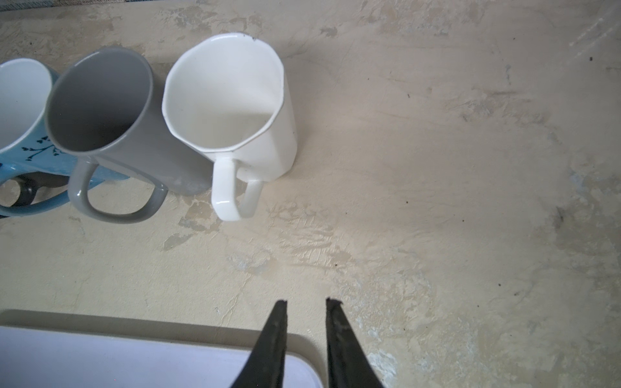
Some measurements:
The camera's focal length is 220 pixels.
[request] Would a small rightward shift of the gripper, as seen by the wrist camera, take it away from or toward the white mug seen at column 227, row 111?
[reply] Away from
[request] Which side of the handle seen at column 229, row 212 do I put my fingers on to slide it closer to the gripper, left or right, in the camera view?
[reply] Left
